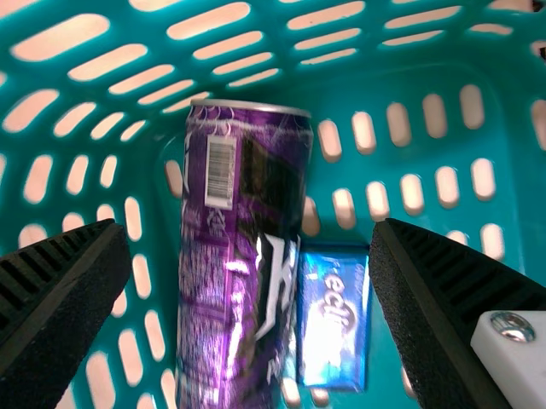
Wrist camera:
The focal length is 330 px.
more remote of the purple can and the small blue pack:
the small blue pack
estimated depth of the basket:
16cm
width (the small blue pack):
4cm
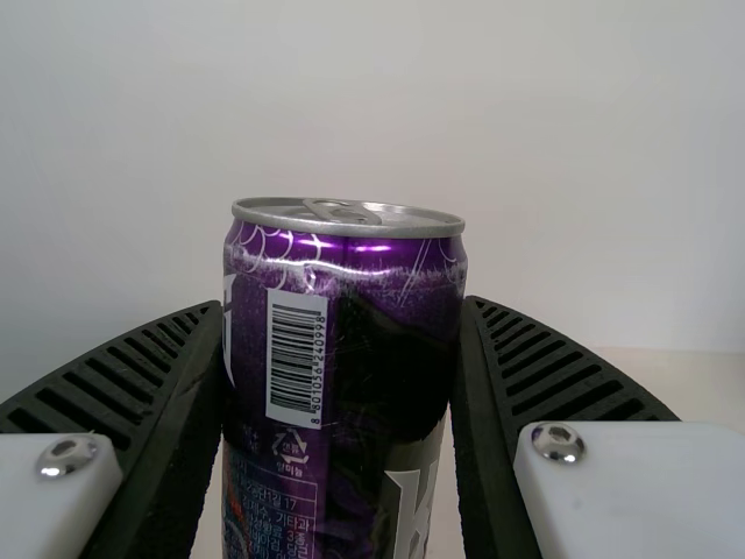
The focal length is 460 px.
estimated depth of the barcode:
9cm
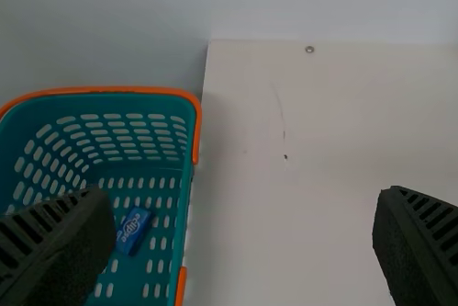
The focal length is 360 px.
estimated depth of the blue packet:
58cm
